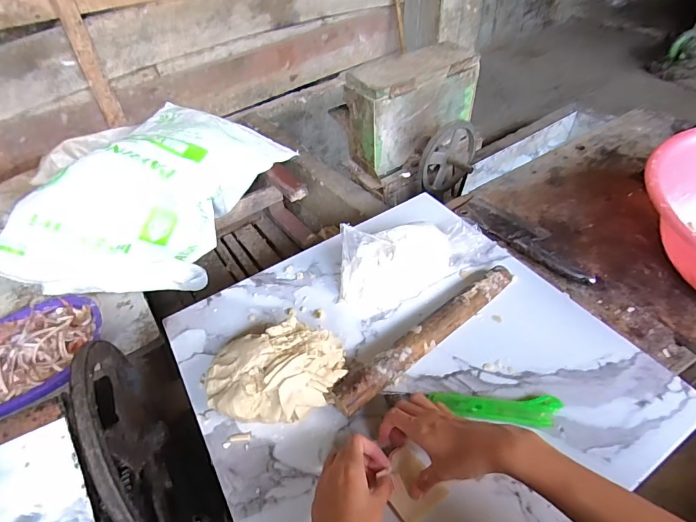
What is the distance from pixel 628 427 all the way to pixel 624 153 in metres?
0.593

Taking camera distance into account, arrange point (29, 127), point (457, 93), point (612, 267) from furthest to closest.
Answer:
point (29, 127) > point (457, 93) > point (612, 267)

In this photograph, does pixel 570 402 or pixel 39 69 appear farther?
pixel 39 69

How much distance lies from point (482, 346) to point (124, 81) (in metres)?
1.352

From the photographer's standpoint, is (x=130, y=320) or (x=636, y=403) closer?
(x=636, y=403)

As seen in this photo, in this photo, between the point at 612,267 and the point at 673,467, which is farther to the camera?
the point at 673,467

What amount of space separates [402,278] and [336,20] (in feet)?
4.748

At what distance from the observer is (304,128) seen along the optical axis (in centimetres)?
172.3

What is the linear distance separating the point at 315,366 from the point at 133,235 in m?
0.676

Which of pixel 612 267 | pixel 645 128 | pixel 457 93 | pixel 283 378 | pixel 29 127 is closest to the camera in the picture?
pixel 283 378

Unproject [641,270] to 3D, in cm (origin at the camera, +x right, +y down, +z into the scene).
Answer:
(43.3, 1.4, 59.3)

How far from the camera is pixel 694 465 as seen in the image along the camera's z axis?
1.223 metres

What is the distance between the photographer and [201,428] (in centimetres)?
47.6

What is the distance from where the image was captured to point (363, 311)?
1.872 feet

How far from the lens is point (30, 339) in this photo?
71.4cm

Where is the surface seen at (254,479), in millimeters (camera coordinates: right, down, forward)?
(-100, 235, 432)

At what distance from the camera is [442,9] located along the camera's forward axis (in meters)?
1.638

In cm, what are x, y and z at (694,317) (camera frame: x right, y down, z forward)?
(45.7, 7.5, 53.1)

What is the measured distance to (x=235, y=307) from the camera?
1.954ft

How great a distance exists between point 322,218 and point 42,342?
794mm

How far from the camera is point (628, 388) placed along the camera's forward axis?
0.465m

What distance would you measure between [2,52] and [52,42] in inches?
4.78

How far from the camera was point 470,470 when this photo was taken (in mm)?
348
